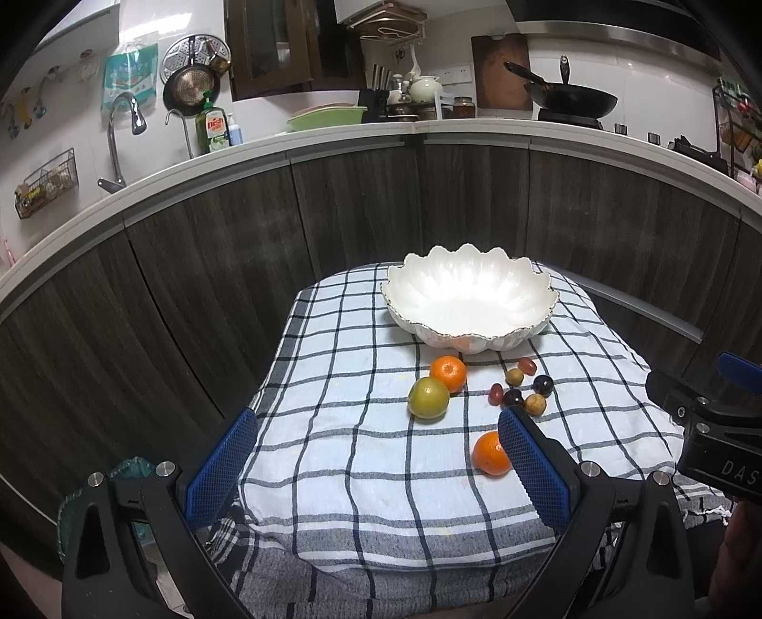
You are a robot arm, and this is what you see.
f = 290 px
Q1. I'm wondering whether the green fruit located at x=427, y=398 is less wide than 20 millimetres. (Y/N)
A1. N

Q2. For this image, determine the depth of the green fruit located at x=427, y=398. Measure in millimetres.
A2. 303 millimetres

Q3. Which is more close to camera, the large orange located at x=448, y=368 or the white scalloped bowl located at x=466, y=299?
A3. The large orange

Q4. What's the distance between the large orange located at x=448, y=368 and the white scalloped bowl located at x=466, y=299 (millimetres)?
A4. 212 millimetres

